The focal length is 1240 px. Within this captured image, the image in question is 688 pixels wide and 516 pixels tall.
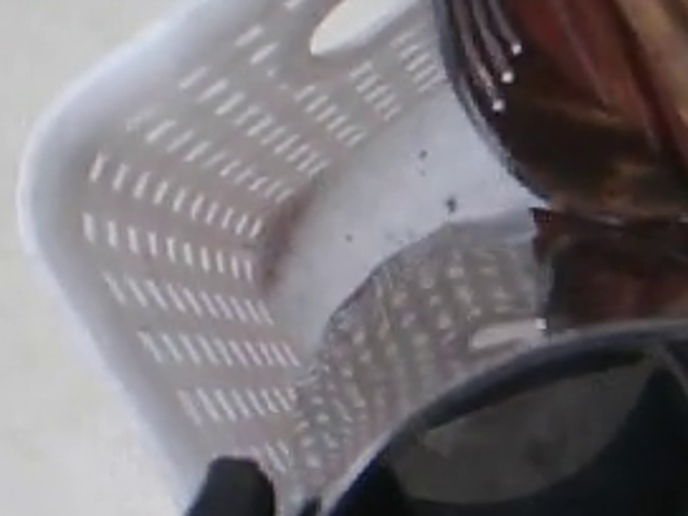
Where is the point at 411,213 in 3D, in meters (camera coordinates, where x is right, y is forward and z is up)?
(0.013, 0.243, 0.009)

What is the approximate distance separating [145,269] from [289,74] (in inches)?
1.58

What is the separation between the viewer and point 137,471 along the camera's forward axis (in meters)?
0.25

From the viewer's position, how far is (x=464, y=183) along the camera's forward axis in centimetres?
24.1

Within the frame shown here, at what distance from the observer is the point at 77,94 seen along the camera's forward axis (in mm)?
165

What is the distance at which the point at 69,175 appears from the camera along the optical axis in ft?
0.55

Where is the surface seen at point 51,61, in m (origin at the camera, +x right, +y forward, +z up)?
(-0.062, 0.261, 0.042)

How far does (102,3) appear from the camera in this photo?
260 mm

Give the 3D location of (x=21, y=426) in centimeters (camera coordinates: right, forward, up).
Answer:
(-6.7, 25.6, -3.5)

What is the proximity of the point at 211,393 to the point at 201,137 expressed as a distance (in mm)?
41

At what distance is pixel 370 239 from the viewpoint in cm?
24.4

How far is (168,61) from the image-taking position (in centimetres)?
16.7

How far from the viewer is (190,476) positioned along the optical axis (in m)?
0.16

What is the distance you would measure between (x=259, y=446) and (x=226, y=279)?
0.05 metres

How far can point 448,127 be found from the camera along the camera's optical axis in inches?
9.57
